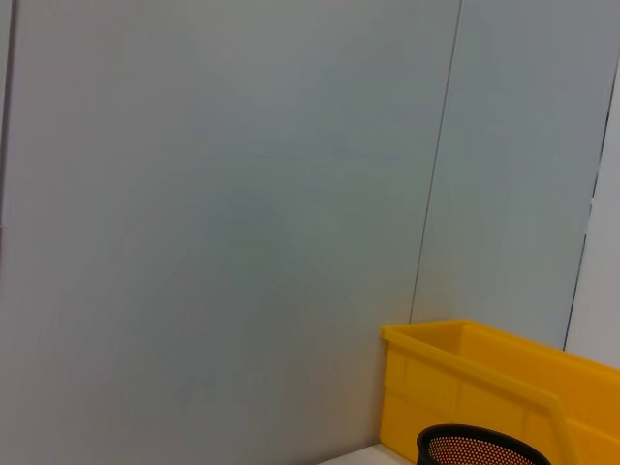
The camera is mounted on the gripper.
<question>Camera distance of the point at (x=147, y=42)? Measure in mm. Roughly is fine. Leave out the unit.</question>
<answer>375</answer>
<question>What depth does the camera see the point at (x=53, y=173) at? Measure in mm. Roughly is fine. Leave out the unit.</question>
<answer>352</answer>
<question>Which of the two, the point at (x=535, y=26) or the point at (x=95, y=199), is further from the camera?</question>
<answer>point at (x=535, y=26)</answer>
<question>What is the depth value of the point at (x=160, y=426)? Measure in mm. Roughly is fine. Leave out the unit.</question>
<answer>432</answer>
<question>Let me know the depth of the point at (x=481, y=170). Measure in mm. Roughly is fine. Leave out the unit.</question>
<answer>661</answer>
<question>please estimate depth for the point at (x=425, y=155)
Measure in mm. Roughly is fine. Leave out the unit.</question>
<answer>586</answer>
